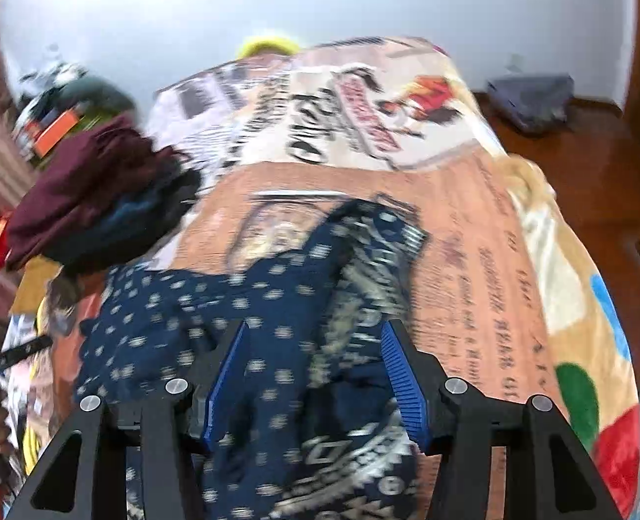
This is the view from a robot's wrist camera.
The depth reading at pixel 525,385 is 15 centimetres.
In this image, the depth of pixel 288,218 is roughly 36 centimetres.
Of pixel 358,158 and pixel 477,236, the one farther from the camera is pixel 358,158.
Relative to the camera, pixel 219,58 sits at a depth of 121 centimetres.
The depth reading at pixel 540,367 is 16 centimetres.
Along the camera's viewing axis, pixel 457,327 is 20 centimetres out.
